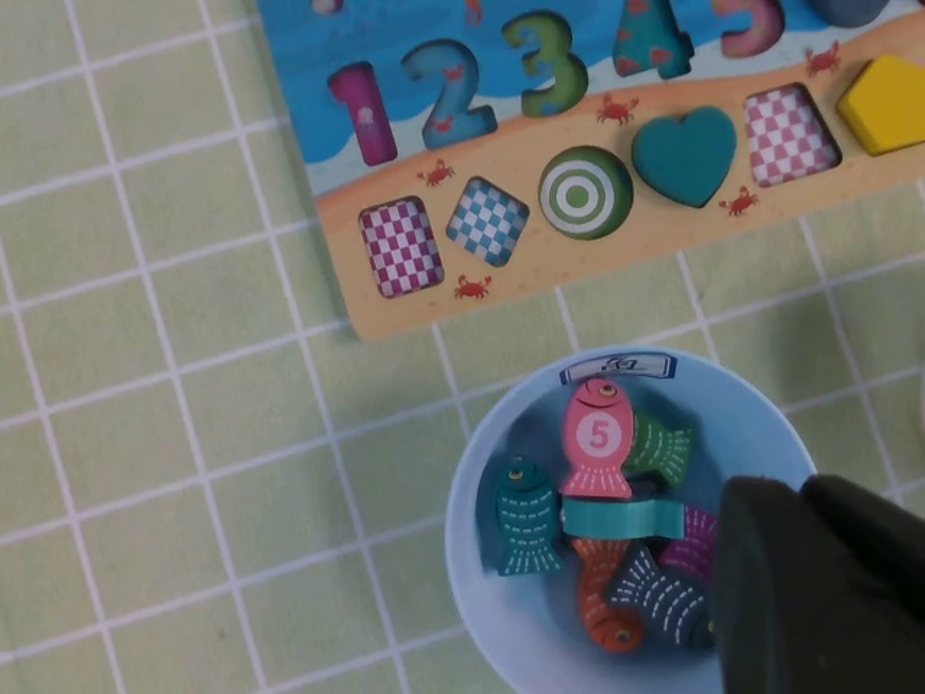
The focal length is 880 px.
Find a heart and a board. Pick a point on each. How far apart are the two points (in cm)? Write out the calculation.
Heart: pixel (682, 155), depth ≈ 33.2 cm
Board: pixel (477, 136), depth ≈ 33.6 cm
Difference in the image plane ≈ 7.8 cm
Depth difference = 33.6 - 33.2 = 0.4 cm
Distance = sqrt(difference in the image plane^2 + depth difference^2) = sqrt(7.8^2 + 0.4^2) = 7.8 cm
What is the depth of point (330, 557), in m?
0.32
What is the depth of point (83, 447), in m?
0.33
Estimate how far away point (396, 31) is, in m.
0.34
